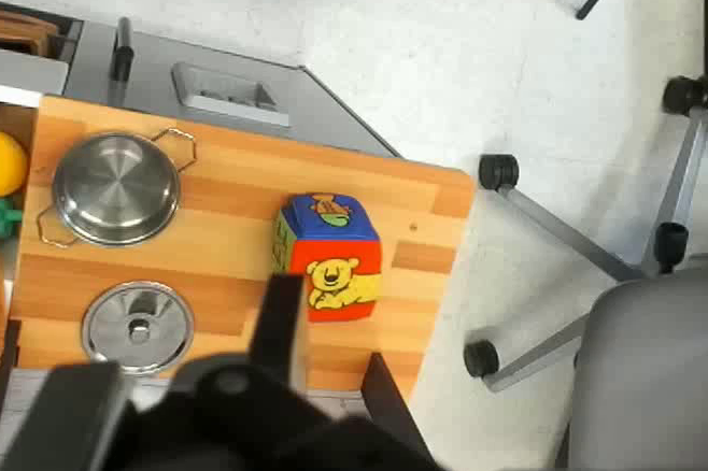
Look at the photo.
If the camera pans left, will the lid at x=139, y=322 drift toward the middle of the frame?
yes

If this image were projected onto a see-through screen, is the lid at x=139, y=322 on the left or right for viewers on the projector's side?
left

